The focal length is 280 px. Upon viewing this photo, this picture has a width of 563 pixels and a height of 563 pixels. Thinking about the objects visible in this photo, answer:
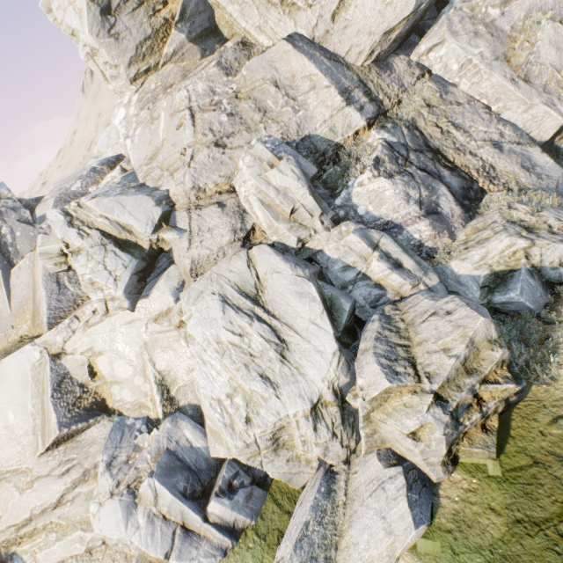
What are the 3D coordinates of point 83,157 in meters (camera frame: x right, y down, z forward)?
(-25.77, -16.05, 36.56)

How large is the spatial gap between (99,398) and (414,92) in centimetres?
1639

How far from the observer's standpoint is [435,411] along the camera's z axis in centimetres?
529

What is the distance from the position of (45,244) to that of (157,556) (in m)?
11.5

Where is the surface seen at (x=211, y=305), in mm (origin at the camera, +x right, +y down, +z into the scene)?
(-2218, 767, 8930)

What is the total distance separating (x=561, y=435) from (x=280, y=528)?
21.5ft

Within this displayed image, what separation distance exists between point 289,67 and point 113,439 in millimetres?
14921

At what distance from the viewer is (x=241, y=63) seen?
40.9 ft

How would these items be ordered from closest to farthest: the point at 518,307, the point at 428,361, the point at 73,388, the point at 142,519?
the point at 428,361 → the point at 518,307 → the point at 142,519 → the point at 73,388

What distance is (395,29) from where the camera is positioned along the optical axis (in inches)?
424

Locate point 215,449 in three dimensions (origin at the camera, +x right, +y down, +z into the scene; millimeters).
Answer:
(-1901, 4860, 8164)

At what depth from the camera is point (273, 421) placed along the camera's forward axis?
22.8ft

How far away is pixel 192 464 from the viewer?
8.30m

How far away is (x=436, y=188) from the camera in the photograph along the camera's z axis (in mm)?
9414

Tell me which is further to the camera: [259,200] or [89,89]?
[89,89]

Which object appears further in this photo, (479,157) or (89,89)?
(89,89)

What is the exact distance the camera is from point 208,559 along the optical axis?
7156 mm

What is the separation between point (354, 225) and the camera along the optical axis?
8.95 m

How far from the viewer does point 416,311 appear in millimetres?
6848

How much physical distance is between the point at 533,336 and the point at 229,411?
25.6 feet

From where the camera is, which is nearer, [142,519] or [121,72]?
[142,519]

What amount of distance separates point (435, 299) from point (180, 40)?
49.9 feet

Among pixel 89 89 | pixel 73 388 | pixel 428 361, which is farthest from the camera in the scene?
pixel 89 89
